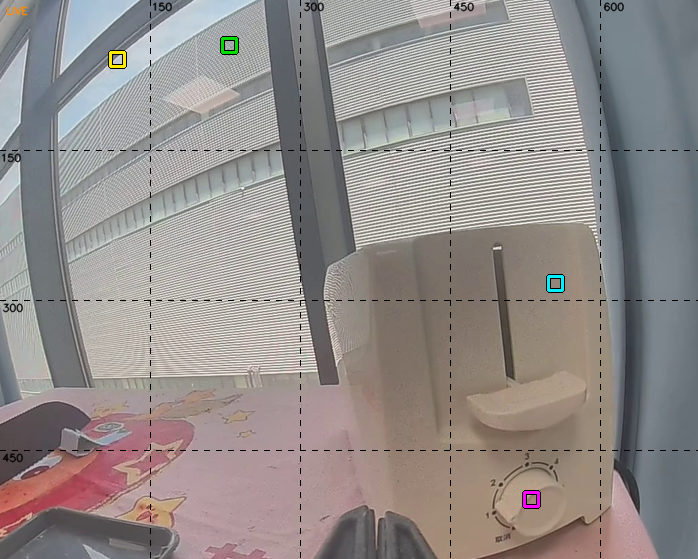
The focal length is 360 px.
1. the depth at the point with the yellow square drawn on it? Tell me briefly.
Depth: 122 cm.
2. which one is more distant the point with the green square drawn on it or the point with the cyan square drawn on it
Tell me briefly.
It's the point with the green square drawn on it.
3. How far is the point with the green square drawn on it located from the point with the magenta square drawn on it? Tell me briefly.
I get 125 cm.
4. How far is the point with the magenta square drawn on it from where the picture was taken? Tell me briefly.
The camera is 12 cm from the point with the magenta square drawn on it.
